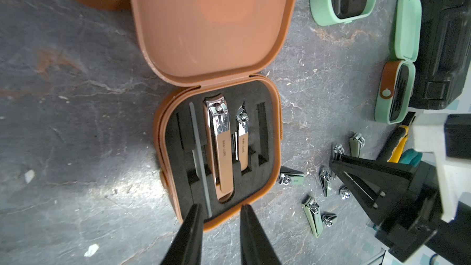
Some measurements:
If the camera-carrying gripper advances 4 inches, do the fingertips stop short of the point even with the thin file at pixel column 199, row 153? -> no
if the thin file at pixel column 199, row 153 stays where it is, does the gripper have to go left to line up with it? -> yes
